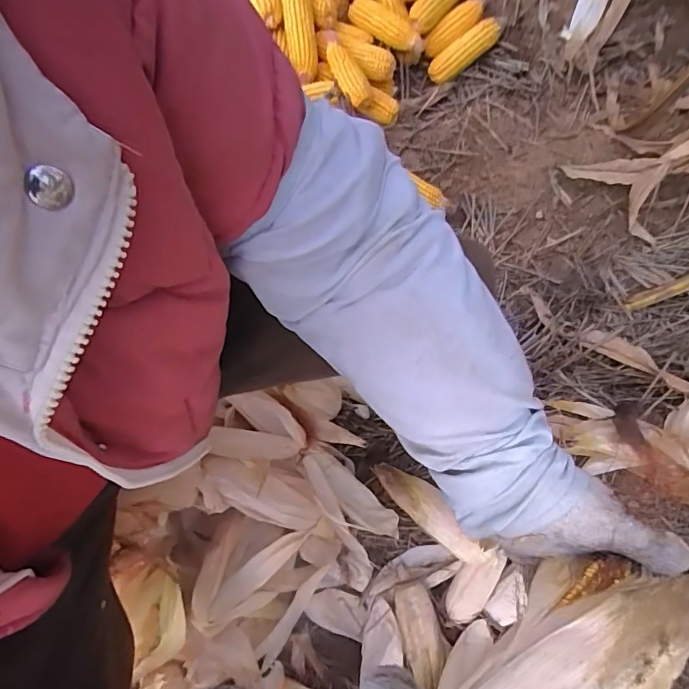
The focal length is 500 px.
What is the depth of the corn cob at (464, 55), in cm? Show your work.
Edges: (429, 79), (499, 23)
True size ≈ 17.9 cm
Size in the image = √((499 − 429)² + (79 − 23)²) = 90 px
Depth = focal length × true size ÷ size in the image = 500 × 17.9 ÷ 90 = 99.4 cm
